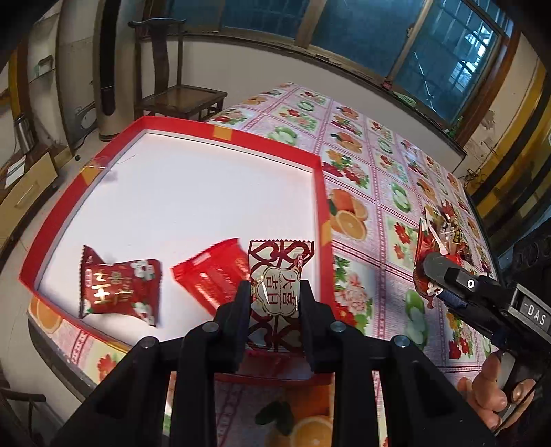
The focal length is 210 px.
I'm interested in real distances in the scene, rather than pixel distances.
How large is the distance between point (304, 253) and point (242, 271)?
5.4 cm

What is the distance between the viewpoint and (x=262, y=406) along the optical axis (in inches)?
4.46

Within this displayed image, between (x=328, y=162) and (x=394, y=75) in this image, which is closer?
(x=328, y=162)

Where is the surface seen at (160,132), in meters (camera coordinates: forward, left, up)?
(0.244, 0.161, 0.140)

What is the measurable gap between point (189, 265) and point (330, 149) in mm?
339

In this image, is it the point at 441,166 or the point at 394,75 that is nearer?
the point at 441,166

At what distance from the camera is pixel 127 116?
4.169ft

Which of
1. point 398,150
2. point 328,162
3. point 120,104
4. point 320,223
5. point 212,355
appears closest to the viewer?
point 212,355

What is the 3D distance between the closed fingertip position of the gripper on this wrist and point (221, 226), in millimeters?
88

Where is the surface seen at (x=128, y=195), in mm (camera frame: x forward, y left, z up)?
(179, 150, 37)

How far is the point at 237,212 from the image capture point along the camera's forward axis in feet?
0.68

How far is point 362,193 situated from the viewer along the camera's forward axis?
0.32 m

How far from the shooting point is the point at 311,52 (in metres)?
0.97

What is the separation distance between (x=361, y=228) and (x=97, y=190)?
0.32 m

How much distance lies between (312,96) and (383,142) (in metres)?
0.27

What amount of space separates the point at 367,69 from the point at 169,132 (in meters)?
1.41

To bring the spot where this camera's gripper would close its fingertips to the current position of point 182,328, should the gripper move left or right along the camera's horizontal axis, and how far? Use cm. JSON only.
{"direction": "left", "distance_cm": 6.6}

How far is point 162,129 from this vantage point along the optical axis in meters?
0.24

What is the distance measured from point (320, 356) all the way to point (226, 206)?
17.1 cm

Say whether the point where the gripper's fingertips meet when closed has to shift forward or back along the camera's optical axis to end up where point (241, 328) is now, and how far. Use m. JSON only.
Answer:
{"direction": "back", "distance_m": 0.051}

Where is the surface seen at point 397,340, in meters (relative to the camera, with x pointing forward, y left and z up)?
(0.063, -0.047, -0.042)

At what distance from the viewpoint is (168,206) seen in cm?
18.7

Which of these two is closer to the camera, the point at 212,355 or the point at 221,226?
the point at 212,355

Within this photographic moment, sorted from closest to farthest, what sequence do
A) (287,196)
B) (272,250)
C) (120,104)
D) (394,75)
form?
(272,250) < (287,196) < (394,75) < (120,104)

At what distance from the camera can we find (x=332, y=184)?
0.990 feet

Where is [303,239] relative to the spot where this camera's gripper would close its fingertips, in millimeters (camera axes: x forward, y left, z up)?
(81, -29, 26)

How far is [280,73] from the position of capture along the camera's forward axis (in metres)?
1.09
